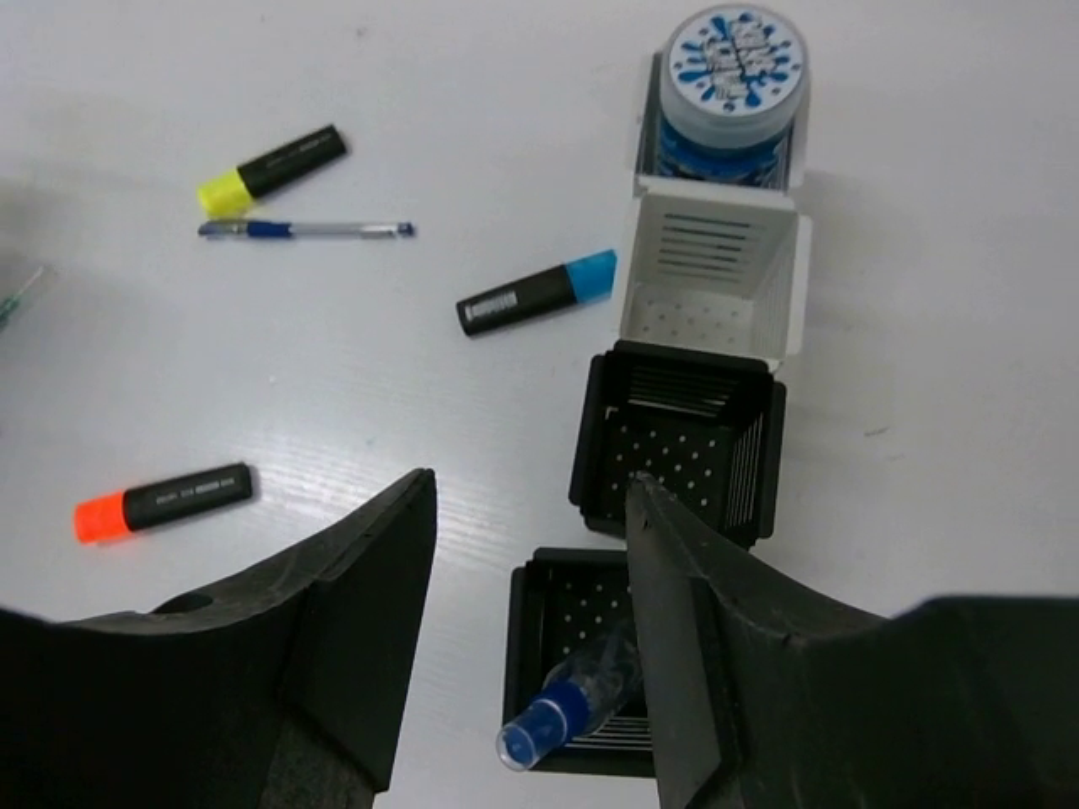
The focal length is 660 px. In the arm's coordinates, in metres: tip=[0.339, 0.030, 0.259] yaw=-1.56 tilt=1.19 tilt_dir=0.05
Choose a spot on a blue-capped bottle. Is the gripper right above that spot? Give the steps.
Blue-capped bottle: pixel (590, 686)
Spot straight below the gripper: (571, 544)
Offset right in the picture ~ 0.006 m
Offset up in the picture ~ -0.057 m
Picture right, in the arm's axes = (cos(yaw), sin(yaw)) = (cos(-1.56), sin(-1.56)) = (0.011, -1.000)
Picture up, in the arm's axes = (-sin(yaw), cos(yaw)) = (1.000, 0.011)
Move = offset right * picture right + offset up * picture up = 0.006 * (0.011, -1.000) + (-0.057) * (1.000, 0.011) = (-0.057, -0.007) m
Goal = tip + move = (0.339, 0.030) + (-0.057, -0.007) = (0.282, 0.023) m
Length of the move = sqrt((-0.057)**2 + (-0.007)**2) = 0.057 m
Lined up (within 0.02 m)? 0.057 >= 0.02, so no
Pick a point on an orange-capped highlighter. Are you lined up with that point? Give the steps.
Orange-capped highlighter: pixel (113, 514)
Spot straight below the gripper: (571, 544)
Offset right in the picture ~ -0.280 m
Offset up in the picture ~ 0.026 m
Picture right, in the arm's axes = (cos(yaw), sin(yaw)) = (cos(-1.56), sin(-1.56)) = (0.011, -1.000)
Picture up, in the arm's axes = (-sin(yaw), cos(yaw)) = (1.000, 0.011)
Move = offset right * picture right + offset up * picture up = -0.280 * (0.011, -1.000) + 0.026 * (1.000, 0.011) = (0.023, 0.280) m
Goal = tip + move = (0.339, 0.030) + (0.023, 0.280) = (0.362, 0.310) m
Length of the move = sqrt(0.023**2 + 0.280**2) = 0.281 m
Lined up (within 0.02 m)? 0.281 >= 0.02, so no
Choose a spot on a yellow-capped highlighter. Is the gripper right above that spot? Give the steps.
Yellow-capped highlighter: pixel (233, 192)
Spot straight below the gripper: (571, 544)
Offset right in the picture ~ -0.235 m
Offset up in the picture ~ 0.243 m
Picture right, in the arm's axes = (cos(yaw), sin(yaw)) = (cos(-1.56), sin(-1.56)) = (0.011, -1.000)
Picture up, in the arm's axes = (-sin(yaw), cos(yaw)) = (1.000, 0.011)
Move = offset right * picture right + offset up * picture up = -0.235 * (0.011, -1.000) + 0.243 * (1.000, 0.011) = (0.240, 0.238) m
Goal = tip + move = (0.339, 0.030) + (0.240, 0.238) = (0.579, 0.268) m
Length of the move = sqrt(0.240**2 + 0.238**2) = 0.338 m
Lined up (within 0.02 m)? 0.338 >= 0.02, so no
